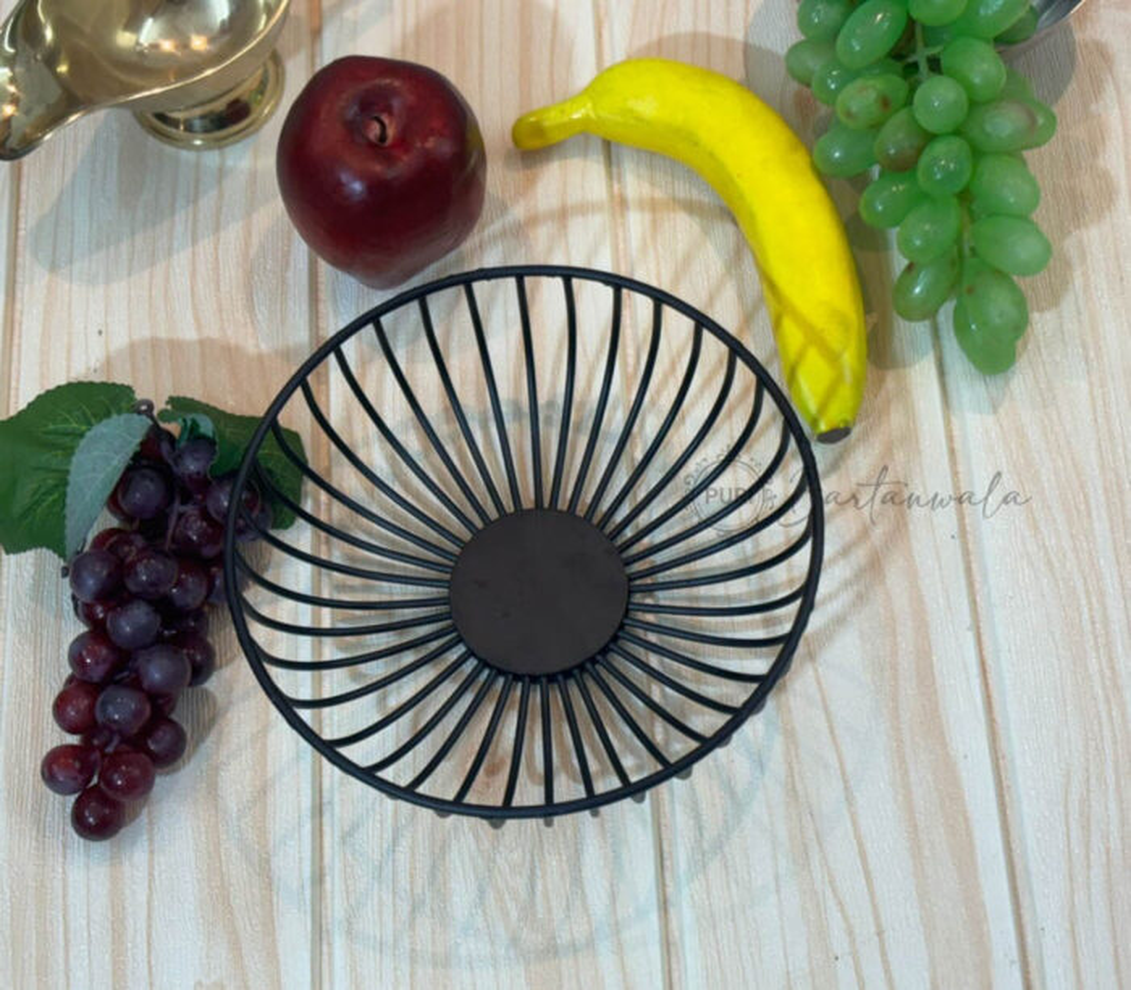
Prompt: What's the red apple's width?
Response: I'd put it at 7.8cm.

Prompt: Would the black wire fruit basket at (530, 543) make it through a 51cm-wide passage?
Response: yes

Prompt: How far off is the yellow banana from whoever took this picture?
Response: Roughly 74.9cm from the viewpoint.

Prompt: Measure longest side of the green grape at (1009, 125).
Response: Somewhere around 3.5cm.

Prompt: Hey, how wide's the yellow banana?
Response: It measures about 3.6cm.

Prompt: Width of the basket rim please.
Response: I'd say 21.0cm.

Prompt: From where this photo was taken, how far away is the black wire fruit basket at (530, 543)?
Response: Around 71.6cm.

